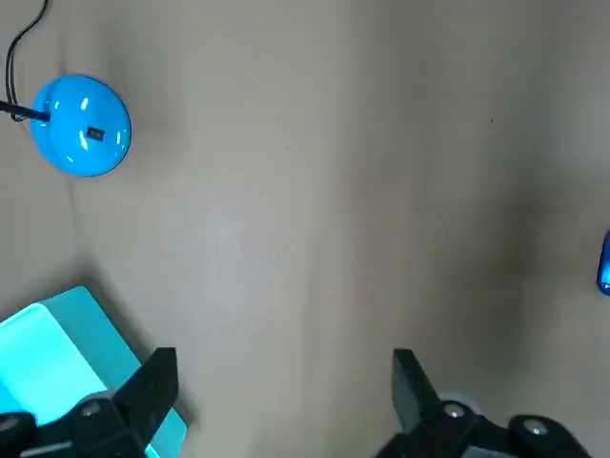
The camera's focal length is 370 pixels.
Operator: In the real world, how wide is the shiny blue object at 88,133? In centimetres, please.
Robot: 13.4 cm
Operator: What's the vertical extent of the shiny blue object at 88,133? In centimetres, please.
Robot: 2.7 cm
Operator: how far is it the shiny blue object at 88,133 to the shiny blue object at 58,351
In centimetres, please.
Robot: 35.7 cm
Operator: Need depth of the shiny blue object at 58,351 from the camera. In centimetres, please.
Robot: 59.7 cm
